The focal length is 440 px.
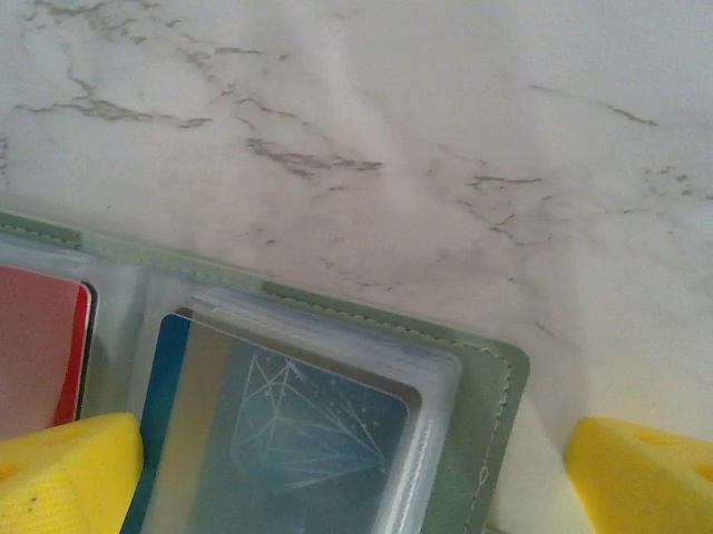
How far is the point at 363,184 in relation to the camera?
0.305 feet

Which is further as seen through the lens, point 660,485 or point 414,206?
point 414,206

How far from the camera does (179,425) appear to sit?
9.1 centimetres

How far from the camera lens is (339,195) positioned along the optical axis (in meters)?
0.094

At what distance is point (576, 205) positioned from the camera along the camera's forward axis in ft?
0.289

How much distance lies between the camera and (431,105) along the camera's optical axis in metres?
0.090

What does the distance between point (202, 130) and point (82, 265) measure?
40 mm

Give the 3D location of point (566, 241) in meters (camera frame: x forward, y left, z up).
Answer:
(0.089, -0.043, 0.006)

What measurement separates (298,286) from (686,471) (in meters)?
0.076

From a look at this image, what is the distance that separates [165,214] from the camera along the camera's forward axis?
0.325 ft

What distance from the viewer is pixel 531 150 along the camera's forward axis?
0.290 feet

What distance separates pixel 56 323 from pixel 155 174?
0.038 metres

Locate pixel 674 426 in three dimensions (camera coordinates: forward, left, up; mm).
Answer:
(90, -66, -32)

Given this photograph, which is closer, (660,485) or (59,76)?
(660,485)

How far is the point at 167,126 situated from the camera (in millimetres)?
97

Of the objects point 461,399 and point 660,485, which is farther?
point 461,399

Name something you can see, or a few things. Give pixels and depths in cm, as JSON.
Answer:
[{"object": "teal card", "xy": [301, 446], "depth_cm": 8.8}]

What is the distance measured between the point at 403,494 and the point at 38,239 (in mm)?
100
